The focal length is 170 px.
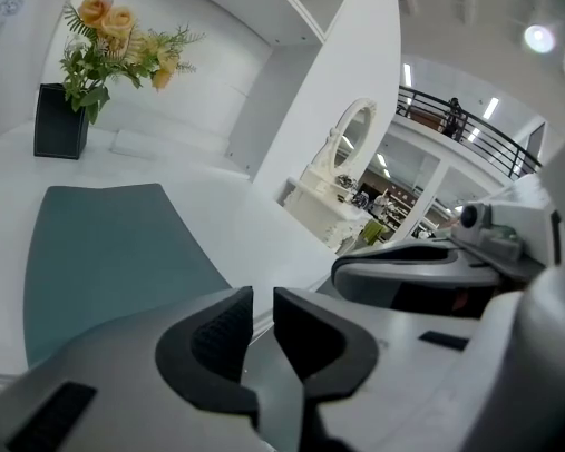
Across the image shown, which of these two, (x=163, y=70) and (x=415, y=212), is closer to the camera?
(x=163, y=70)

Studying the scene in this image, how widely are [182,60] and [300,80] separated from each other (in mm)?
379

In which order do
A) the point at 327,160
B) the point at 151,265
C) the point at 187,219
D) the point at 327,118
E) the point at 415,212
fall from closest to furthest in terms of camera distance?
1. the point at 151,265
2. the point at 187,219
3. the point at 327,118
4. the point at 327,160
5. the point at 415,212

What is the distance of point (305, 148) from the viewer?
3.232 feet

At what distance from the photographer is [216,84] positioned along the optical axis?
0.433m

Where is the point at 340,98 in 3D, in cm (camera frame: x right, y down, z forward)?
(39.4, -79.5, 87.7)

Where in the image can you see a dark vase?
(60, 121)

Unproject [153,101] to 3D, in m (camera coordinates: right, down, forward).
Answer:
(-0.391, -0.376, 0.339)

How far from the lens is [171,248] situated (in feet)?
0.542

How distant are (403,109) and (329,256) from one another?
4.610 meters

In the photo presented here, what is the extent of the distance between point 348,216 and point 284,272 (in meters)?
0.813

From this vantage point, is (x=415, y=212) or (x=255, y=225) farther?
(x=415, y=212)

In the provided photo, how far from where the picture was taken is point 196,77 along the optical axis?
37.5 cm

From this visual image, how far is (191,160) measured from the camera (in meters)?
0.397

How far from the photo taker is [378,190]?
15.224ft

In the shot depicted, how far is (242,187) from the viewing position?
0.452 m

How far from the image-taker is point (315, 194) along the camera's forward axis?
3.378ft

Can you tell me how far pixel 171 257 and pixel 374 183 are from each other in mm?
5499
